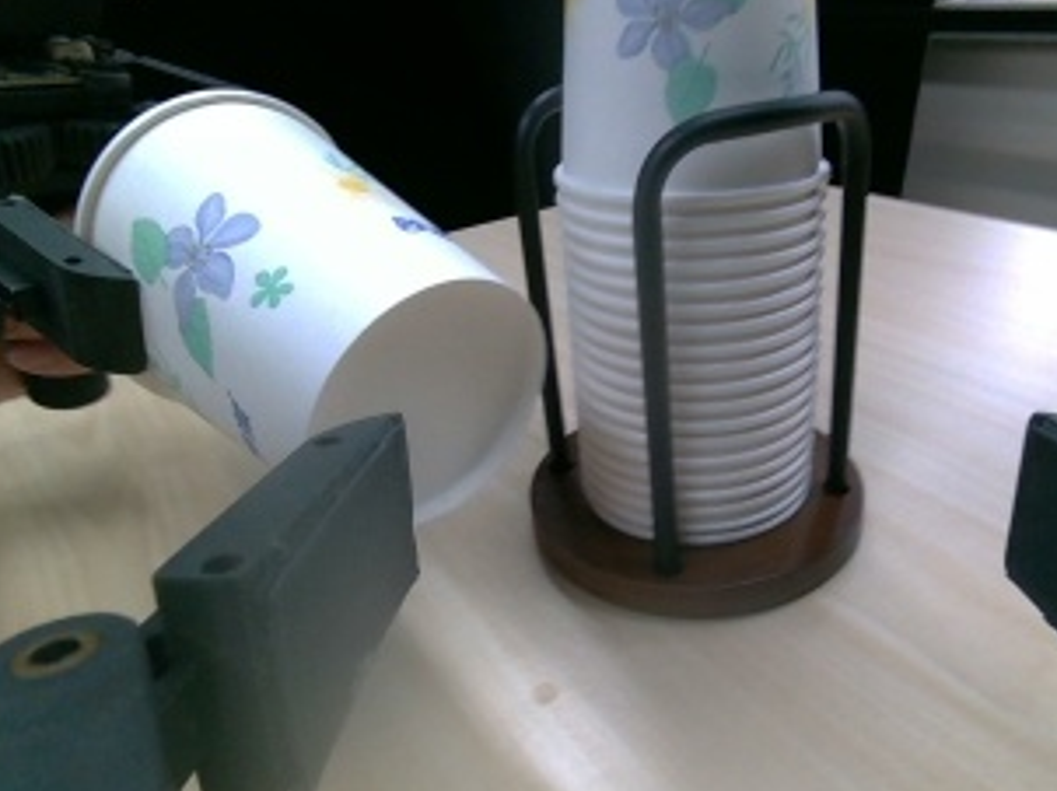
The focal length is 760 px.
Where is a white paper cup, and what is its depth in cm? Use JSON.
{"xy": [327, 320], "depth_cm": 12.3}
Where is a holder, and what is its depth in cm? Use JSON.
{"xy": [754, 572], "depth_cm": 20.7}
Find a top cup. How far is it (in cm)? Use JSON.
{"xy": [677, 50], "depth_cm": 16.5}
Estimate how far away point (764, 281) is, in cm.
18.5
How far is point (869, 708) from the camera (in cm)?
18.0
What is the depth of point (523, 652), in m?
0.20
